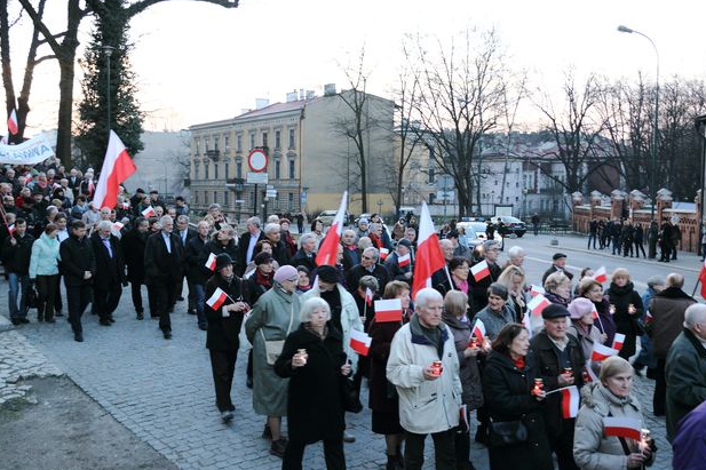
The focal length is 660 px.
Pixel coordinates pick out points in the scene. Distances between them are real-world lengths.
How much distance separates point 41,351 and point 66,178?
1342 cm

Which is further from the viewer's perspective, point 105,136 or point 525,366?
point 105,136

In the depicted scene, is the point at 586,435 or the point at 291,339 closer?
the point at 586,435

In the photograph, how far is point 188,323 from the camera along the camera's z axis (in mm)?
12415

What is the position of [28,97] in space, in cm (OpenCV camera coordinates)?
(-1600, -676, 3251)

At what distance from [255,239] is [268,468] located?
6396mm

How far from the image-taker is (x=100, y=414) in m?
7.50

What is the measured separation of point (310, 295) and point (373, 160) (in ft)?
205

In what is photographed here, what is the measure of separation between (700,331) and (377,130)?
64.5 meters

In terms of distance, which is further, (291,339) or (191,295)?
(191,295)

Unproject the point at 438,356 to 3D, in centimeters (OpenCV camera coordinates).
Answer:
(67, 94, 509)

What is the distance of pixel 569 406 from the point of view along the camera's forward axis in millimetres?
5213

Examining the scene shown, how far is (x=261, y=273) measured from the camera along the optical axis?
26.0 feet

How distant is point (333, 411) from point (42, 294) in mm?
8510

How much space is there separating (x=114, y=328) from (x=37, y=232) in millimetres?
4959

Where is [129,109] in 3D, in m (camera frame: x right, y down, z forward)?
(-10.99, -6.20, 32.49)

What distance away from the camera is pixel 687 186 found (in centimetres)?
5904

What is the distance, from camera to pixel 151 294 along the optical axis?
1258 cm

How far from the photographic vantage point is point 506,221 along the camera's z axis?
162 feet

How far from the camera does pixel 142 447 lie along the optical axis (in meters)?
6.55

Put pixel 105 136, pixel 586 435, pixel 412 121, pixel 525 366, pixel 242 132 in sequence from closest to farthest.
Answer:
pixel 586 435
pixel 525 366
pixel 105 136
pixel 412 121
pixel 242 132

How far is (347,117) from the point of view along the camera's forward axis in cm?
6780

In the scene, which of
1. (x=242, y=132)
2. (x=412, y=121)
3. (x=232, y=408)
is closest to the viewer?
(x=232, y=408)
